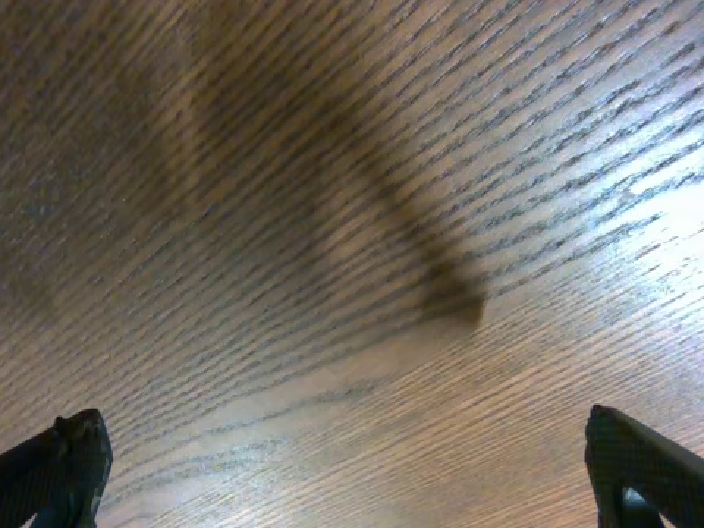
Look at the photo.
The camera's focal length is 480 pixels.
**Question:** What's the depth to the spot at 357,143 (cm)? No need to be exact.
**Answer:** 10

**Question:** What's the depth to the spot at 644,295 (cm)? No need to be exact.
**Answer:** 11

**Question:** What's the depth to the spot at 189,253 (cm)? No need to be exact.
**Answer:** 11

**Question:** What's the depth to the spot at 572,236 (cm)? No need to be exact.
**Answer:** 11

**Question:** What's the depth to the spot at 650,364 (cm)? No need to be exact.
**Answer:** 12

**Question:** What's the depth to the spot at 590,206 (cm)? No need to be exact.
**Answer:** 10

